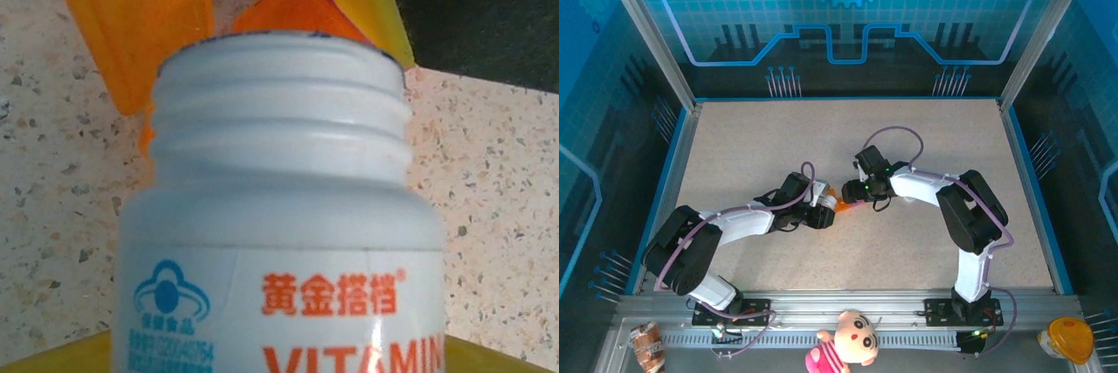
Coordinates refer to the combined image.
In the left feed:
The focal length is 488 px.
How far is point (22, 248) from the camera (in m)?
0.11
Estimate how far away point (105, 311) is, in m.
0.11
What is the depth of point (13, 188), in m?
0.11
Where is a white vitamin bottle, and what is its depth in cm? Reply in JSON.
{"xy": [278, 248], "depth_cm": 4.9}
